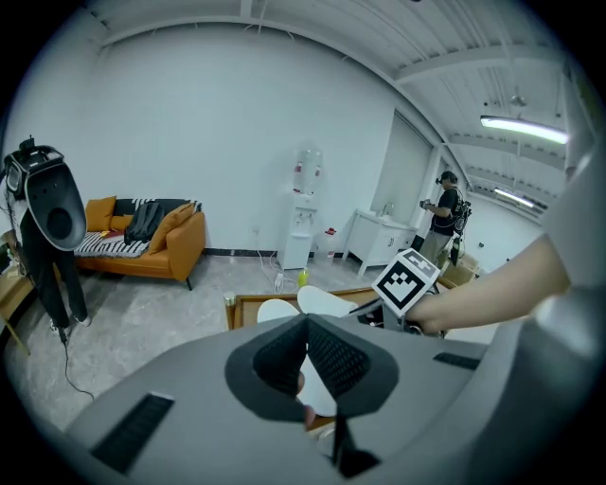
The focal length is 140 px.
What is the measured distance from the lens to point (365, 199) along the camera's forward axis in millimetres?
1861

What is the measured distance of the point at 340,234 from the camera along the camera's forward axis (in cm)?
197.4

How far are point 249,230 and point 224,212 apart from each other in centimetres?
33.7

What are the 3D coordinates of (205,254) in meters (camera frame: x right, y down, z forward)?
(-1.148, 0.136, 1.520)

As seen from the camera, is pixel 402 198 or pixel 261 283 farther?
pixel 402 198

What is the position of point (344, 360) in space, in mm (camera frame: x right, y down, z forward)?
(23, 64, 63)

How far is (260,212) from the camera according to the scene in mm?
1530

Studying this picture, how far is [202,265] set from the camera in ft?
4.388

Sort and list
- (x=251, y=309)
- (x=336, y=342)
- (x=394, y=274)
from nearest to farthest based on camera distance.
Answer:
(x=336, y=342)
(x=394, y=274)
(x=251, y=309)

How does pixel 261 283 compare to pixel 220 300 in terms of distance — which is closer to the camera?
pixel 220 300

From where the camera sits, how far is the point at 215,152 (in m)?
1.123

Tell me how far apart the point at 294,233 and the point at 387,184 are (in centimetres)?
167.7

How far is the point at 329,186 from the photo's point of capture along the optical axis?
1.621 metres

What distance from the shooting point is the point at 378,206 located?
2.031 meters

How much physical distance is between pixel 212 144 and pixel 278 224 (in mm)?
1103

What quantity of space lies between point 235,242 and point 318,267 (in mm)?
1069

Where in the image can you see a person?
[445, 212]

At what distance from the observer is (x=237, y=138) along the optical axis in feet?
3.705
